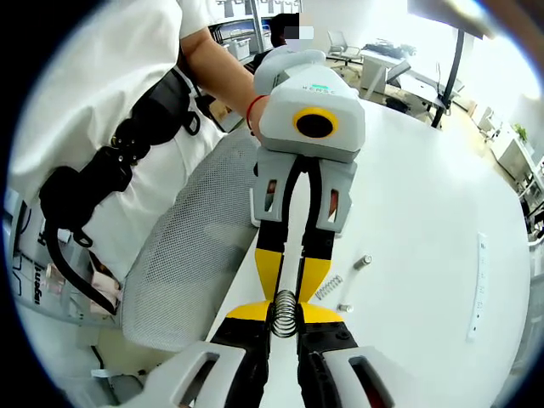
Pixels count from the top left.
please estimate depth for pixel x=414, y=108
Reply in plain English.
The camera is separated from pixel x=414, y=108 by 156.4 cm.
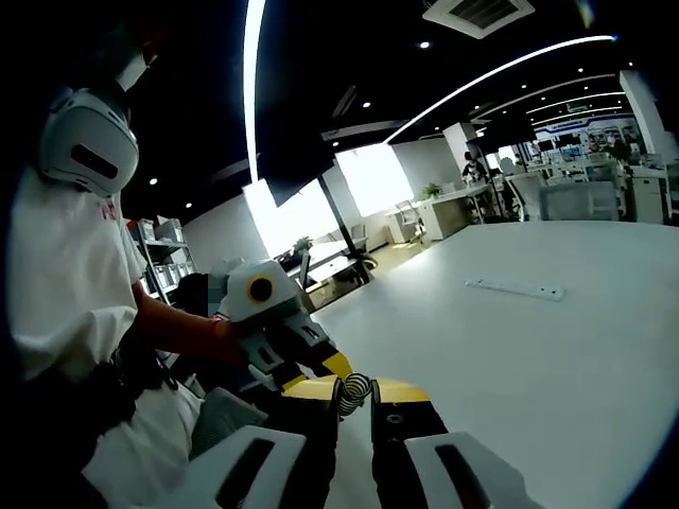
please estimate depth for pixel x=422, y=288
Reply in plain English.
The camera is separated from pixel x=422, y=288 by 68.6 cm.
